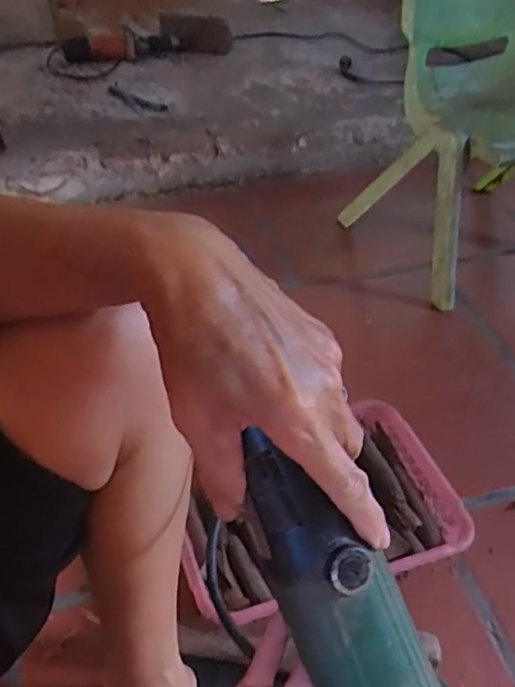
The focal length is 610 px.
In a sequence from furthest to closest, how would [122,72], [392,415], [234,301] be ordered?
[122,72]
[392,415]
[234,301]

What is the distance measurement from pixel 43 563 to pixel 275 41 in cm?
218.4

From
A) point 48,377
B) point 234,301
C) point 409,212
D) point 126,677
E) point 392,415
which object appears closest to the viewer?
point 234,301

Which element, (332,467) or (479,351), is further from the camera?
(479,351)

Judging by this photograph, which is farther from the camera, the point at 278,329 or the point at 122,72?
the point at 122,72

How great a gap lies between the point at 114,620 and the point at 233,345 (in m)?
0.327

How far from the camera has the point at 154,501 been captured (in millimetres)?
393

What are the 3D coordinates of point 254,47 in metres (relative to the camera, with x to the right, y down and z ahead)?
(-0.011, -1.009, 2.251)

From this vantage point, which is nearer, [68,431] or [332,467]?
[332,467]

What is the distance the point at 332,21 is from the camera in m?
2.166

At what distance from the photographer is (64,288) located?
309mm

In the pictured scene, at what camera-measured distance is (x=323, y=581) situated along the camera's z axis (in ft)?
0.888

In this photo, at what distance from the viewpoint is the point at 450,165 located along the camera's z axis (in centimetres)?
102.3

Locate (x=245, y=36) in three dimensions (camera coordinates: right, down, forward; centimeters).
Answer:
(-4.2, -106.0, 228.4)

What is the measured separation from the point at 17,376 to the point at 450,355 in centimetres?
82.2

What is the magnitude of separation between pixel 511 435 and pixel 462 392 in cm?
10.5

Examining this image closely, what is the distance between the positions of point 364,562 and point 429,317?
0.860 m

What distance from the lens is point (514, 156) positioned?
0.992m

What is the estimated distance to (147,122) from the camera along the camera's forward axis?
1544mm

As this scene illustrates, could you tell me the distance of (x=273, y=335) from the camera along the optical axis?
25.7 centimetres

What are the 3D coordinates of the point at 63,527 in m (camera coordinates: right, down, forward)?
(-0.126, 0.120, 0.383)

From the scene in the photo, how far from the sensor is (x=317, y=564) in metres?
0.271

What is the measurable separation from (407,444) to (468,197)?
874mm
